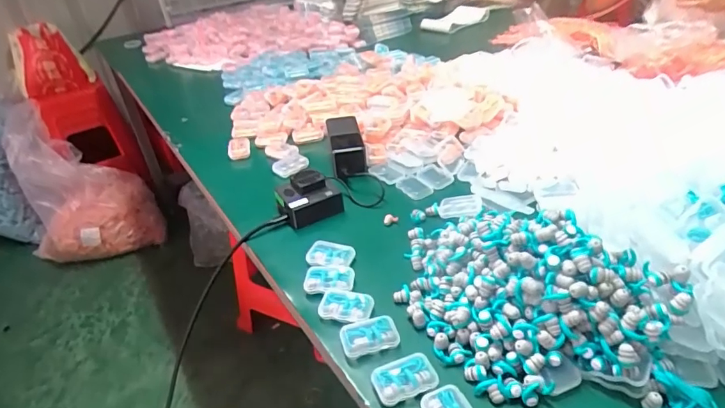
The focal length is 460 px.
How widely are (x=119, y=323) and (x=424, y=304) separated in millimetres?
1456

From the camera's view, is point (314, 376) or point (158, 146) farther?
point (158, 146)

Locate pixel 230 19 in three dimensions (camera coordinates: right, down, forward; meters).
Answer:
(-0.450, -0.628, 1.569)

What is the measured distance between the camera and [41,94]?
2.045m

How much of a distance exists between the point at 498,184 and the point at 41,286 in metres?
1.908

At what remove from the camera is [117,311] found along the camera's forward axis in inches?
64.81

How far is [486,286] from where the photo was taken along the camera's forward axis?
17.45 inches

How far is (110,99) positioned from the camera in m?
2.322

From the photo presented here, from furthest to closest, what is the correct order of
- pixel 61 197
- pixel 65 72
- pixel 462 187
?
pixel 65 72 → pixel 61 197 → pixel 462 187

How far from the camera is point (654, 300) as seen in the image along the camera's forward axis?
41.1cm

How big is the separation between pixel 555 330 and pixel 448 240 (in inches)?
6.14

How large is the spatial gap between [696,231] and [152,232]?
6.197ft

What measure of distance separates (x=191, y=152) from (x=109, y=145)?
5.362 feet

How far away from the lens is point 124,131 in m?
2.312

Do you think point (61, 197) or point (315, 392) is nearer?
point (315, 392)

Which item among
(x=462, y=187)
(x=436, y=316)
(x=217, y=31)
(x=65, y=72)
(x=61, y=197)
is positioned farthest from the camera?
(x=65, y=72)

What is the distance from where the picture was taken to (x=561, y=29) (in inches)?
45.65

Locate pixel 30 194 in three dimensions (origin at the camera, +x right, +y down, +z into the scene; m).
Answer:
(-1.356, -0.040, 1.880)

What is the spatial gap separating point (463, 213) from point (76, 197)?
178.3 centimetres

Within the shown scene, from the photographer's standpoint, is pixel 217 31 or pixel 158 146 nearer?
pixel 217 31

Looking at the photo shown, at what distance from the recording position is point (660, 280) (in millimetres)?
415

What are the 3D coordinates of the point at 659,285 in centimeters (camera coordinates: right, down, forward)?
(26.8, 7.3, 41.5)

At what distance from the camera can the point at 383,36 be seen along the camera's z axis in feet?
4.426
